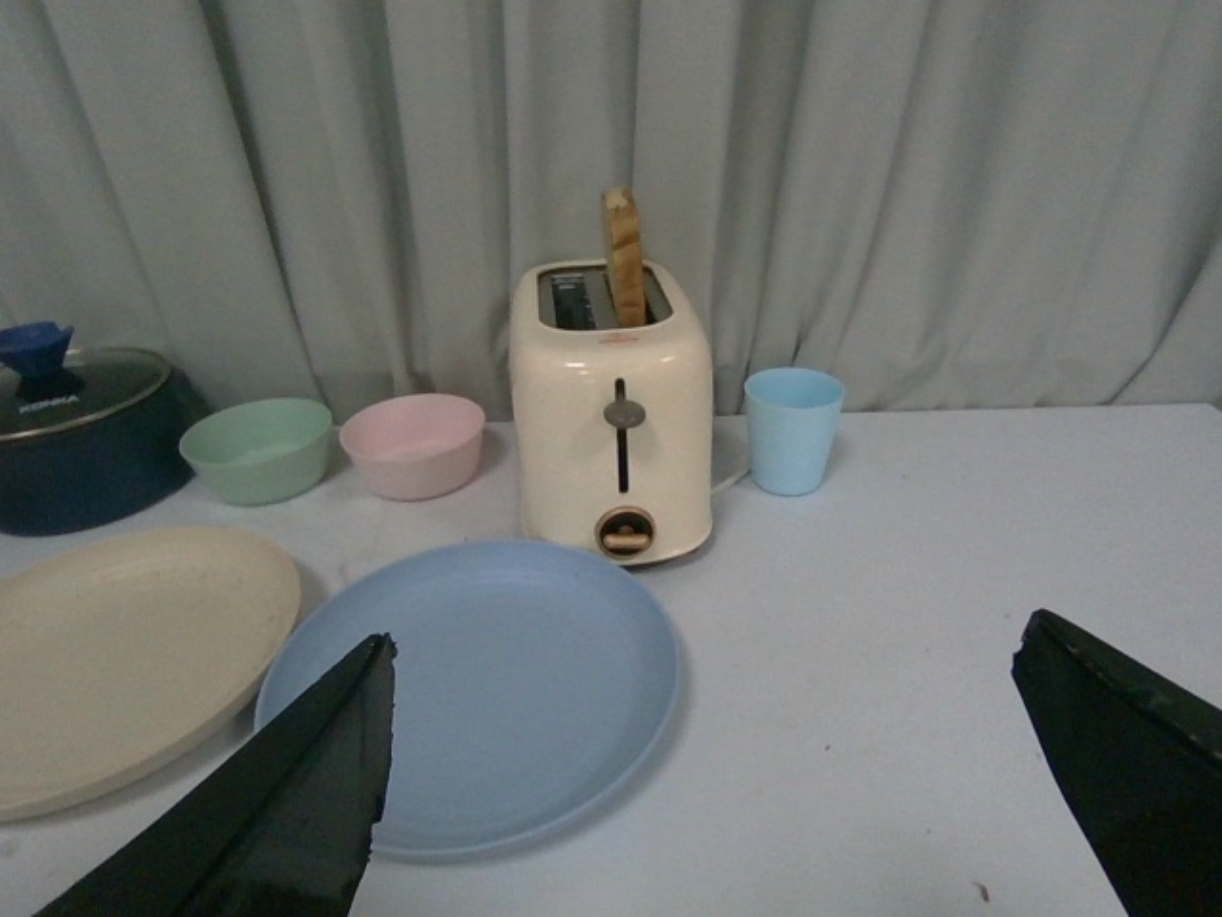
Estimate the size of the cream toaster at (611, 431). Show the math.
Actual span ≈ 18.2 cm
Endpoints: (611, 300), (611, 558)
Span in pixels = 558 - 300 = 258 px
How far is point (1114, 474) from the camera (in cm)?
62.6
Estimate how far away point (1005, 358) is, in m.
0.693
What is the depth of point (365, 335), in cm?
67.1
